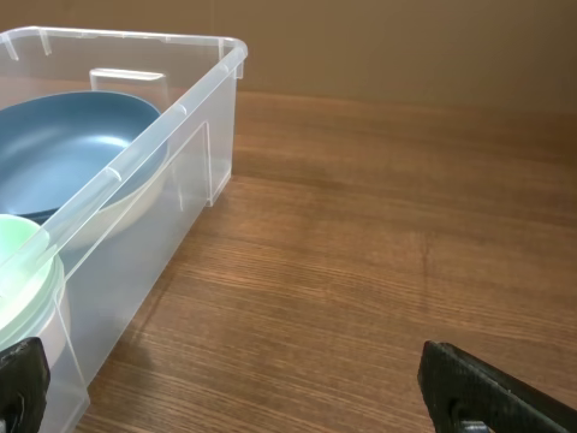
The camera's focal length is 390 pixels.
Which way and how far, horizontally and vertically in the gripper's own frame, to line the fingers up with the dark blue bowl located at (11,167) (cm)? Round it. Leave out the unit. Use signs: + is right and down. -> [-24, 5]
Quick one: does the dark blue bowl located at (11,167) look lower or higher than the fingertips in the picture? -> higher
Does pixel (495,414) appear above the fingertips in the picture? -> no
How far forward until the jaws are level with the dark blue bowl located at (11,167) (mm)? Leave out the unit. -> 305
